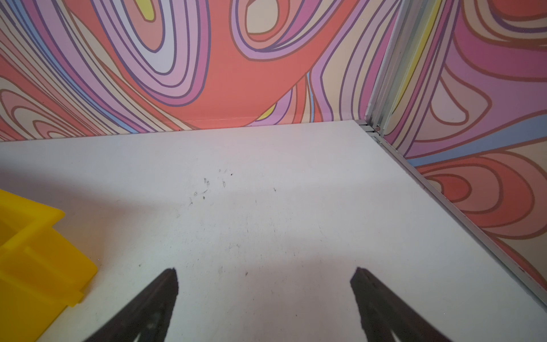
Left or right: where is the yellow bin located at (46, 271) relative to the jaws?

For the yellow bin located at (46, 271), it's left.

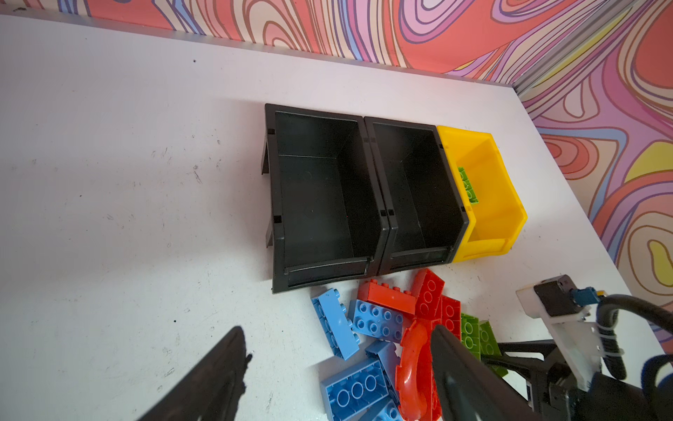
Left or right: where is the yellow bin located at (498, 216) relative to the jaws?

For the yellow bin located at (498, 216), it's right.

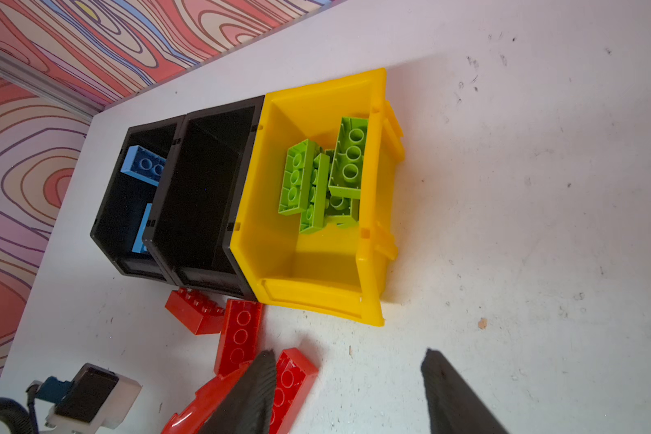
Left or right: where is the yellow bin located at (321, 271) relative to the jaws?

For the yellow bin located at (321, 271), it's left.

